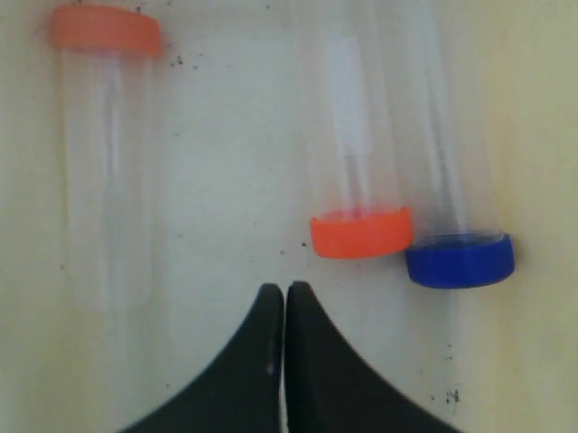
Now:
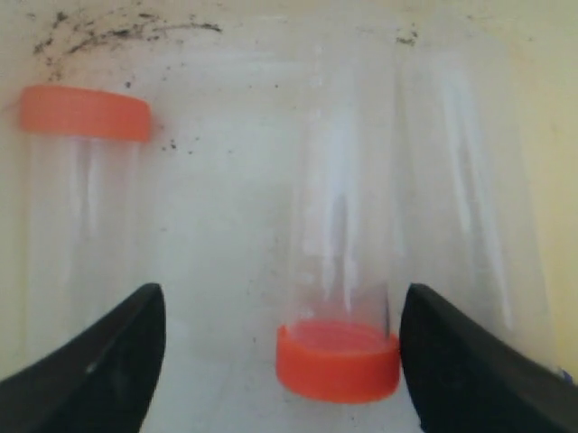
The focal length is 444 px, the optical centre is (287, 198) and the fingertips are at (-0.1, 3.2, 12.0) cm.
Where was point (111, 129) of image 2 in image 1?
[129, 43]
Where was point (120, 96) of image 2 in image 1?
[135, 14]
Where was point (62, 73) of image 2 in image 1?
[83, 1]
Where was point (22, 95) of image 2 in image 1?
[52, 15]
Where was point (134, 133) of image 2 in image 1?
[147, 47]
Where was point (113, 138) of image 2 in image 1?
[131, 51]
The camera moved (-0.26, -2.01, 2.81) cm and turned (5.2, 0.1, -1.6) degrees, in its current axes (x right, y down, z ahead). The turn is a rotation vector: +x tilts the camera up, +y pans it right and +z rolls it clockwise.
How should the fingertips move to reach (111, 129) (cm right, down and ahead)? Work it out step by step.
Match in image 1: (129, 43)
Lens distortion: small
Without the rotation = (129, 43) rotated by (-5.2, -0.1, 1.6) degrees = (136, 83)
Disparity in y = 83 - 129 = -46 px
Pixels from centre = 83 - 198 = -115 px
Depth = (focal length * move down - pixels from centre * move ahead) / disparity = (444 * (-2.01) - (-115) * 2.81) / (-46) = (-892.44 - (-323.15)) / (-46) = -569.29 / (-46) = 12.4 cm
Right of the camera = (x - centre x) * depth / focal length = (111 - 287) * 12.4 / 444 = -4.9 cm
Down from the camera = (y - centre y) * depth / focal length = (129 - 198) * 12.4 / 444 = -1.9 cm
From the fingertips = (right, down, depth) - fingertips = (-4.9, -1.9, 12.4) - (-0.1, 3.2, 12.0) = (-4.8, -5.1, 0.4) cm
Between the fingers? no
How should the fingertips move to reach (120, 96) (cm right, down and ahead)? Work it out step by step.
Match in image 1: (135, 14)
Lens distortion: small
Without the rotation = (135, 14) rotated by (-5.2, -0.1, 1.6) degrees = (144, 56)
Disparity in y = 56 - 96 = -40 px
Pixels from centre = 56 - 198 = -142 px
Depth = (focal length * move down - pixels from centre * move ahead) / disparity = (444 * (-2.01) - (-142) * 2.81) / (-40) = (-892.44 - (-399.02)) / (-40) = -493.42 / (-40) = 12.3 cm
Right of the camera = (x - centre x) * depth / focal length = (120 - 287) * 12.3 / 444 = -4.6 cm
Down from the camera = (y - centre y) * depth / focal length = (96 - 198) * 12.3 / 444 = -2.8 cm
From the fingertips = (right, down, depth) - fingertips = (-4.6, -2.8, 12.3) - (-0.1, 3.2, 12.0) = (-4.5, -6.0, 0.3) cm
Between the fingers? no
